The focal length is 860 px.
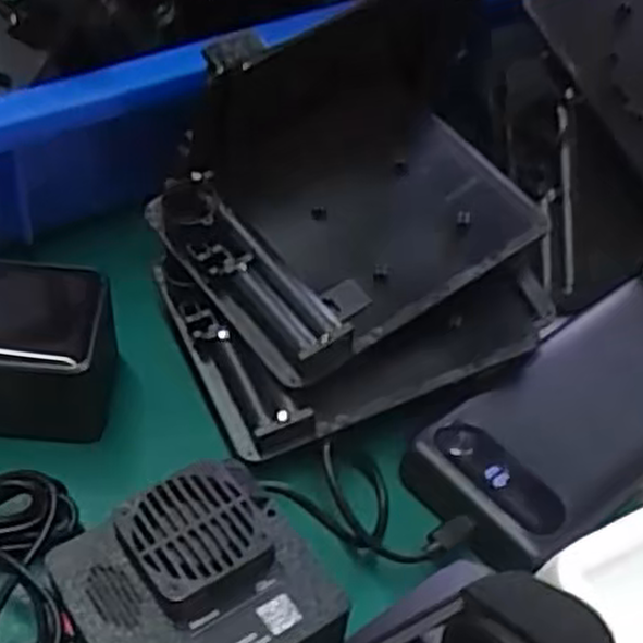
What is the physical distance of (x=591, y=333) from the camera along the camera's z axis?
1.273 feet

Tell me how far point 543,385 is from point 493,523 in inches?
2.96

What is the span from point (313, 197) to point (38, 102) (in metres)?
0.116

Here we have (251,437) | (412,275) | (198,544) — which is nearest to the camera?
(198,544)

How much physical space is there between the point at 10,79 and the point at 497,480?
0.834ft

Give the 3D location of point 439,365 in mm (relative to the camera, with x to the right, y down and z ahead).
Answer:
(47, 19, 352)

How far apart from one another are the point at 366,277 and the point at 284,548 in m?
0.126

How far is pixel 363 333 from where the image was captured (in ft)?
1.111

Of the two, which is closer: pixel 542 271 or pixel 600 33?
pixel 542 271

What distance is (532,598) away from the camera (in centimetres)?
24.1

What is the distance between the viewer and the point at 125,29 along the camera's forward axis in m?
0.377

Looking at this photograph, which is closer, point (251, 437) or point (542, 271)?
point (251, 437)

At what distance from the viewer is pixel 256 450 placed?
12.83 inches

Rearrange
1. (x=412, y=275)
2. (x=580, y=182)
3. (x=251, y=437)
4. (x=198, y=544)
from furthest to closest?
(x=580, y=182) → (x=412, y=275) → (x=251, y=437) → (x=198, y=544)

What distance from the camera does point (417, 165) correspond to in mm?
392

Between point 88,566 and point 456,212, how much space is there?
0.208m

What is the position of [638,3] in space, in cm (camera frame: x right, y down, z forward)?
(15.6, -15.4, 46.8)

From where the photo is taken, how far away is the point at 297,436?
1.079 ft

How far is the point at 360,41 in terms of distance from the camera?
0.384 m

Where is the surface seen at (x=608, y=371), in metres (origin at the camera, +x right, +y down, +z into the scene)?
(0.121, 0.023, 0.374)

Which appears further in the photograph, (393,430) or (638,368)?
(638,368)

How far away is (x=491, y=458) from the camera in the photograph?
33.3 cm

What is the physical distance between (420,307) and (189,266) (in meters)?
0.094
